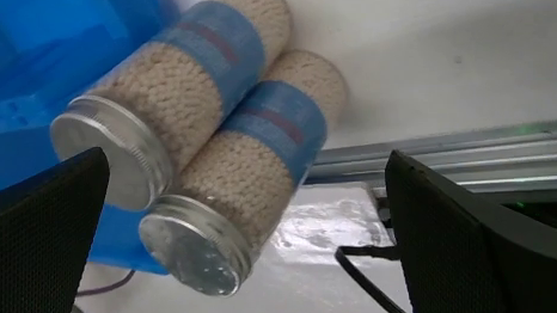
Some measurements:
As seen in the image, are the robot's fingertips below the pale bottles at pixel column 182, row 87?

Yes.

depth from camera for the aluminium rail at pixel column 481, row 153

29.7 cm.

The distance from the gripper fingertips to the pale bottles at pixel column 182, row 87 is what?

8.0 cm.

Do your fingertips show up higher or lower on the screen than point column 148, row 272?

Higher.

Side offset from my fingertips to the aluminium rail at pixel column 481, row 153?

14.3 cm right.

